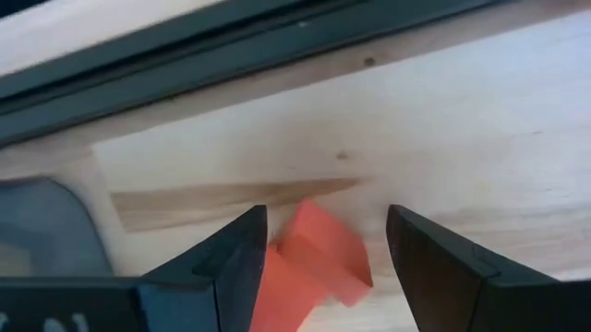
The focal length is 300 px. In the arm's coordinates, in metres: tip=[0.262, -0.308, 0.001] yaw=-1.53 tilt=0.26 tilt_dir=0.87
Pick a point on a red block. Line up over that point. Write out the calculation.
Red block: pixel (308, 264)
Where the gripper would land: (329, 219)
Offset right in the picture ≈ -0.006 m
Offset up in the picture ≈ -0.013 m
Picture right, in the arm's axes = (cos(yaw), sin(yaw)) = (cos(-1.53), sin(-1.53)) = (0.041, -0.999)
Picture up, in the arm's axes = (-sin(yaw), cos(yaw)) = (0.999, 0.041)
Move = offset right × picture right + offset up × picture up = -0.006 × (0.041, -0.999) + (-0.013) × (0.999, 0.041) = (-0.013, 0.005) m
New position = tip + move = (0.262, -0.308) + (-0.013, 0.005) = (0.249, -0.303) m
Length of the move = √((-0.013)² + 0.005²) = 0.014 m
Already lined up (within 0.02 m)? 0.014 < 0.02, so yes
